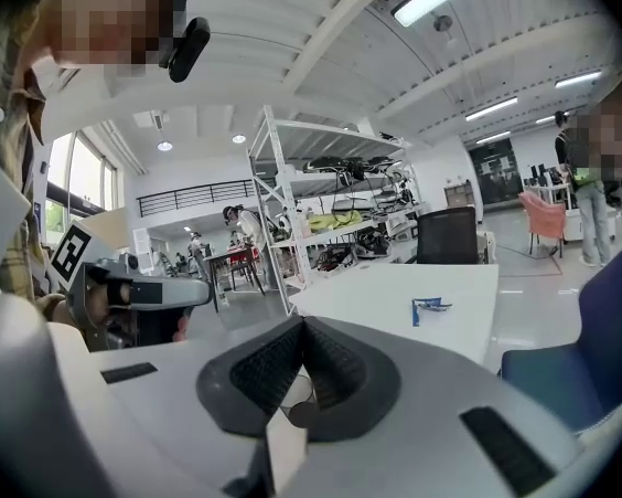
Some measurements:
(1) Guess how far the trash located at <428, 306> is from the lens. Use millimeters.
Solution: 457 millimeters
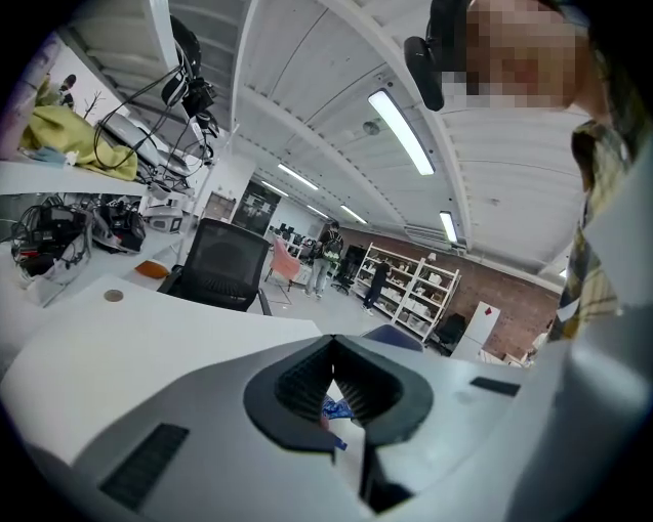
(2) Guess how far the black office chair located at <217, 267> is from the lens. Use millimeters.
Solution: 857 millimeters
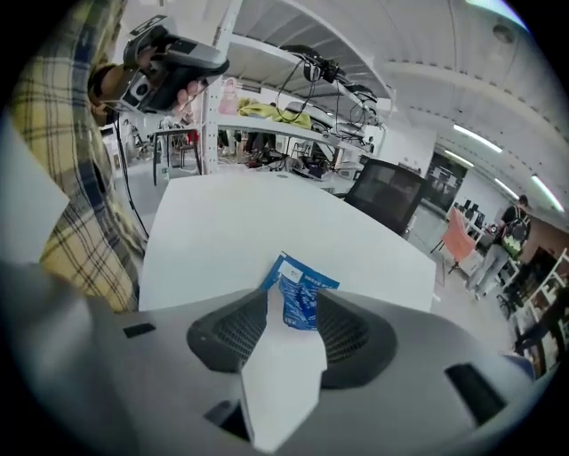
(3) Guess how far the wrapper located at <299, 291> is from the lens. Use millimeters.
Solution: 159 millimeters
